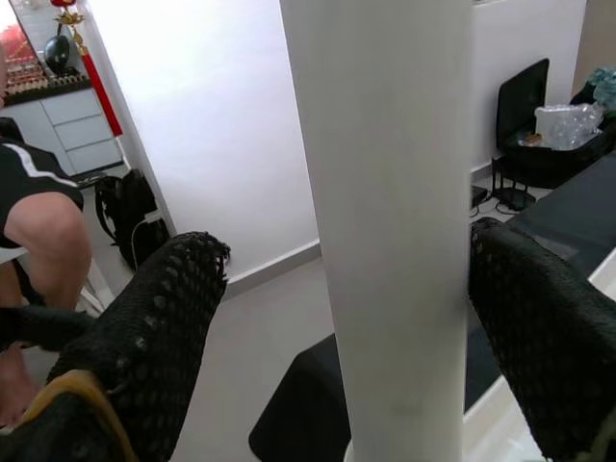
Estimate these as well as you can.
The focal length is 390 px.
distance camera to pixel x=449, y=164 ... 6.6 cm
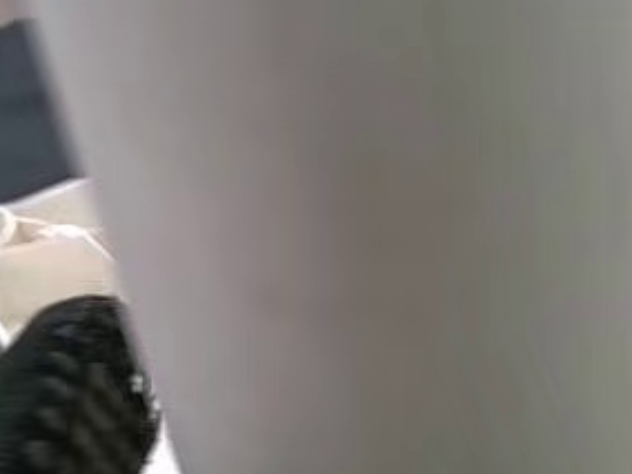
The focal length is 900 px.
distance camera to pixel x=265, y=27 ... 5.3 cm
